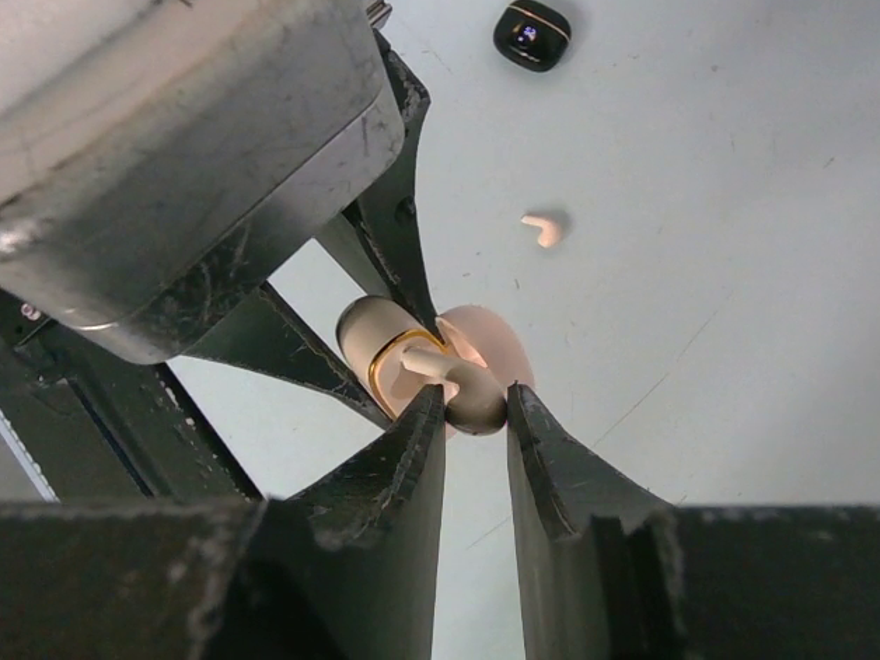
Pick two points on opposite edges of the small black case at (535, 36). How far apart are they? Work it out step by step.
True size ≈ 5.2 cm
Endpoints: (501, 19), (565, 51)
Size in pixels = sqrt((565 - 501)^2 + (51 - 19)^2) = 72 px
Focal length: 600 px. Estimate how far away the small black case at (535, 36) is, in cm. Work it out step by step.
Depth = focal length * true size / size in pixels = 600 * 5.2 / 72 = 43.3 cm
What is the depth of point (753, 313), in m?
0.417
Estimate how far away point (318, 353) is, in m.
0.159
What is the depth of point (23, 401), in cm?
46.3
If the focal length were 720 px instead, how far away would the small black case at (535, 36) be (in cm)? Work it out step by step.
Depth = focal length * true size / size in pixels = 720 * 5.2 / 72 = 52.0 cm
